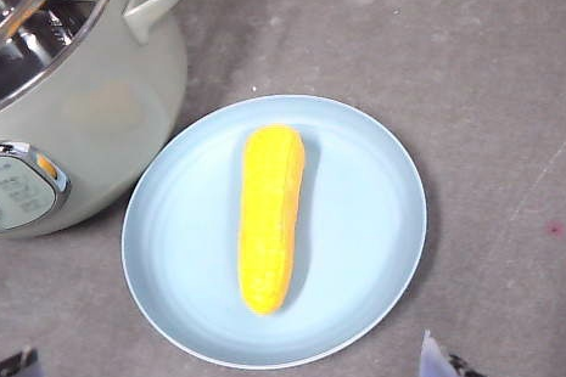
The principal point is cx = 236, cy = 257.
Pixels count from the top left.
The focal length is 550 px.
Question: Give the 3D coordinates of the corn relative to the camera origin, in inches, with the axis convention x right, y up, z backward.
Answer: (1.0, 2.6, -14.1)

